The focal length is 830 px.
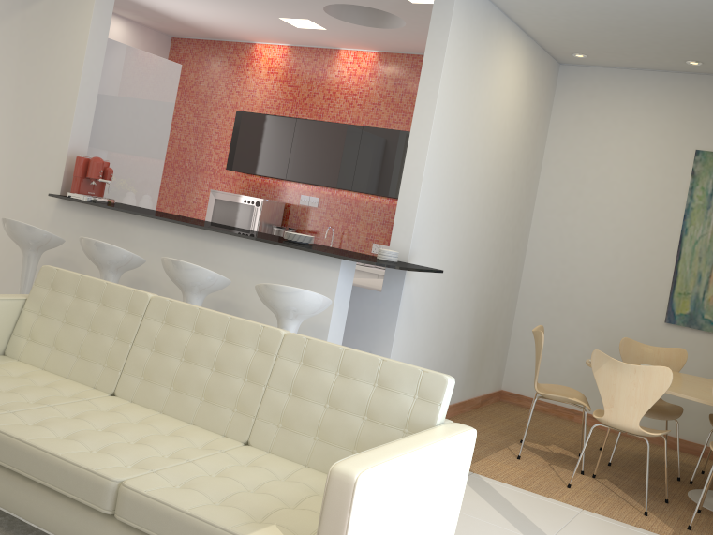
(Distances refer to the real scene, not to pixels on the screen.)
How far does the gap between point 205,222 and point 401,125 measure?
2.99 metres

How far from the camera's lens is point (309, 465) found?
337 centimetres

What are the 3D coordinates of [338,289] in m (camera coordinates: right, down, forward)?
(-0.11, 0.14, 5.15)

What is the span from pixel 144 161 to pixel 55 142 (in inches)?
39.3

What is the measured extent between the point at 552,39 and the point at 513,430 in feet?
10.6

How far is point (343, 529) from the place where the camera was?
246 cm

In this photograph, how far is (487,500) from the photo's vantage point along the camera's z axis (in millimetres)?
4816

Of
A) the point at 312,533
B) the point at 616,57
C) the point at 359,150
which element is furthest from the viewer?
the point at 359,150

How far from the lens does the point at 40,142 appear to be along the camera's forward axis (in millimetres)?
6467

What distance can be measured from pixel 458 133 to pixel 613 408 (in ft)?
7.03

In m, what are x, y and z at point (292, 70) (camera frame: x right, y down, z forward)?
(-0.71, -2.18, 9.09)

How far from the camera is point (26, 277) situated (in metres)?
5.93

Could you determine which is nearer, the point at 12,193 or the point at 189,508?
the point at 189,508

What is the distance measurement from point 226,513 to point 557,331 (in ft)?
17.4

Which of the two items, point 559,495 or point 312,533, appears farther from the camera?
point 559,495

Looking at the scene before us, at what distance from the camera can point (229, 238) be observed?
5537 millimetres

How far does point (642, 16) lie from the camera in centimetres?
570

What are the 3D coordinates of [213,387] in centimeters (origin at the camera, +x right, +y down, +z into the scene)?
(-63, 52, 367)

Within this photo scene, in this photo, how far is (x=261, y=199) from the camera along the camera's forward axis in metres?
8.66

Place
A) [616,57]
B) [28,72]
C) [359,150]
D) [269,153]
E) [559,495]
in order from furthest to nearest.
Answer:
[269,153]
[359,150]
[616,57]
[28,72]
[559,495]

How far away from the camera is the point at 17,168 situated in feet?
21.6

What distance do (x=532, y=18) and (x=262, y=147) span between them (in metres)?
3.54

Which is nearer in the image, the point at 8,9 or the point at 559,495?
the point at 559,495
